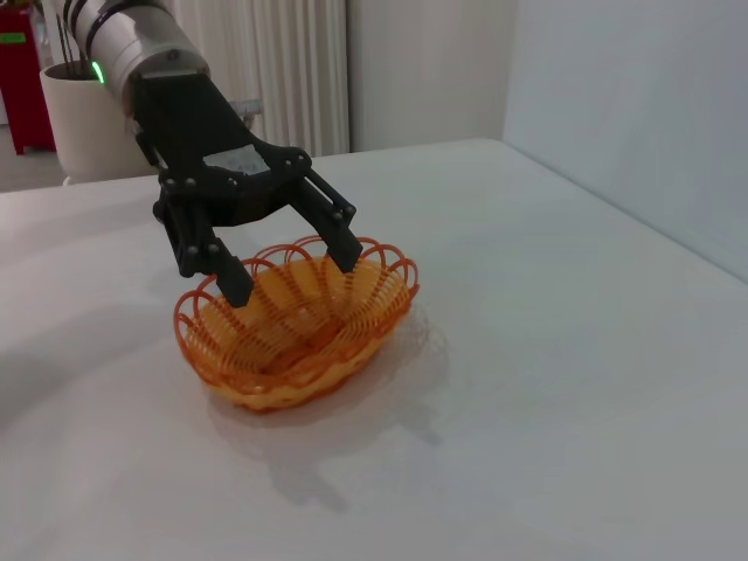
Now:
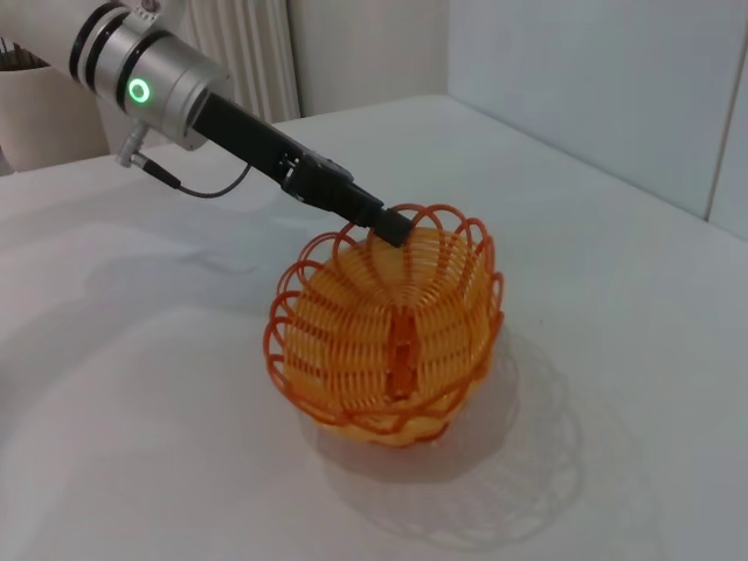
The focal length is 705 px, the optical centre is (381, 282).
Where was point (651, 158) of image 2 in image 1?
[705, 221]
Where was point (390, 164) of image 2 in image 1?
[443, 204]
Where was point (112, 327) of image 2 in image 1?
[171, 340]
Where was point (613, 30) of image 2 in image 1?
[675, 94]
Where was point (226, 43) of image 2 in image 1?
[283, 73]
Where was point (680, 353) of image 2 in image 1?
[727, 418]
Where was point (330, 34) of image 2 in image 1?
[386, 72]
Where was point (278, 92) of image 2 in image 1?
[329, 123]
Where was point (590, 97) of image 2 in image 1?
[647, 156]
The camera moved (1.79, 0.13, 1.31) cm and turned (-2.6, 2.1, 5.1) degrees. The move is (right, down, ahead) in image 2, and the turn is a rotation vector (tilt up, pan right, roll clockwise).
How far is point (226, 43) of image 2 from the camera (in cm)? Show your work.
In image 1: (283, 73)
Lens distortion: small
With the camera's turn undone = (283, 73) rotated by (2.6, -2.1, -5.1) degrees = (235, 47)
Parallax in x = 235 - 226 = 9 px, too small to triangulate
Depth ≈ 167.1 cm
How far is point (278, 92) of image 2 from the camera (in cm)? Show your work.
In image 1: (329, 123)
Lens distortion: small
With the camera's turn undone = (329, 123) rotated by (2.6, -2.1, -5.1) degrees = (287, 95)
Parallax in x = 287 - 278 = 9 px, too small to triangulate
Depth ≈ 178.8 cm
